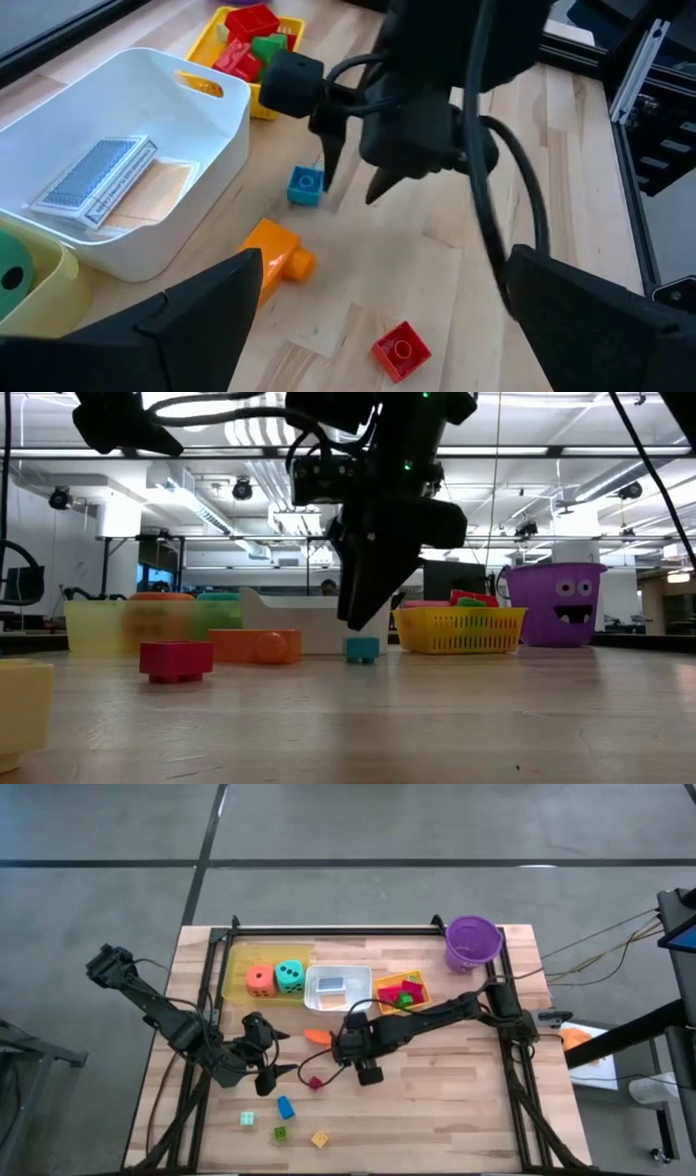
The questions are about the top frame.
end effector lateral offset to the small blue block located at x=307, y=187: 2.1 inches to the left.
TCP approach offset of the small blue block located at x=307, y=187: 9.2 inches.
